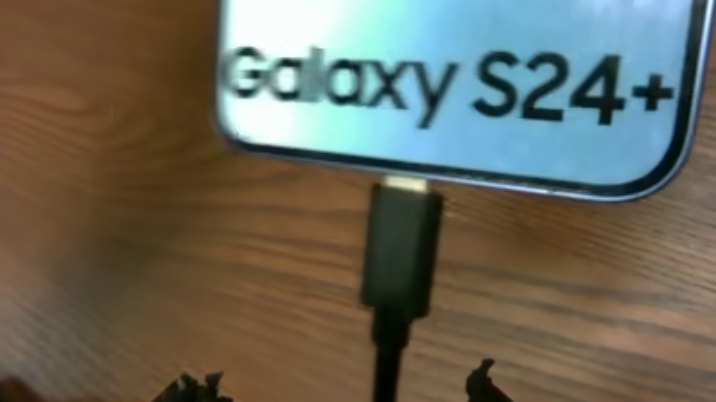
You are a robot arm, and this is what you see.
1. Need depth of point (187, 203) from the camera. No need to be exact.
About 0.33 m
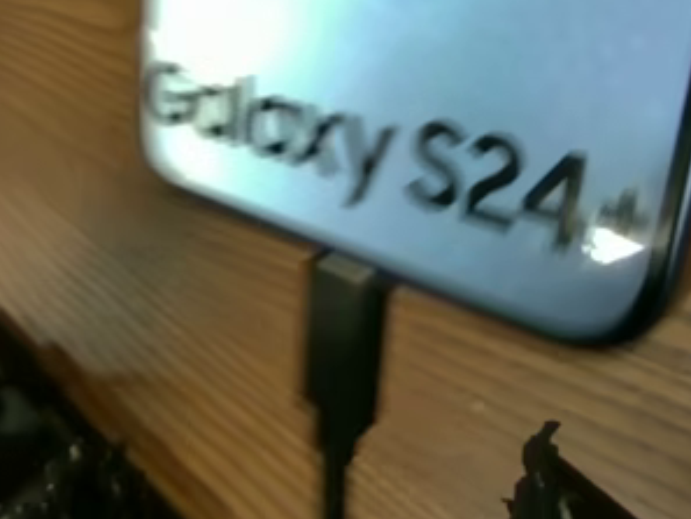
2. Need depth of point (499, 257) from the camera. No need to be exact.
About 0.07 m
